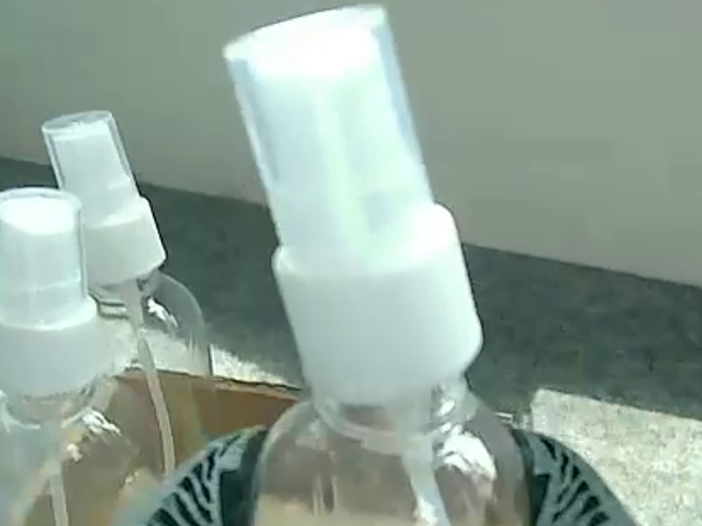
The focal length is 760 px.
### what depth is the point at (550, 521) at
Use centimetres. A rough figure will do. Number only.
10

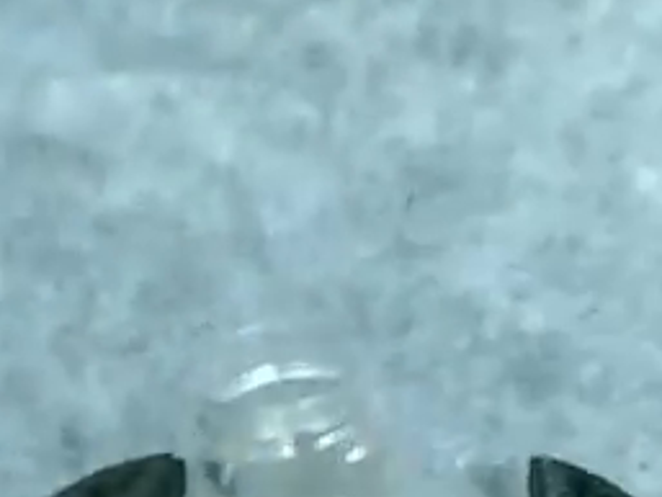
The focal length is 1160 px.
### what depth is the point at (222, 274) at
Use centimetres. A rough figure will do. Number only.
12

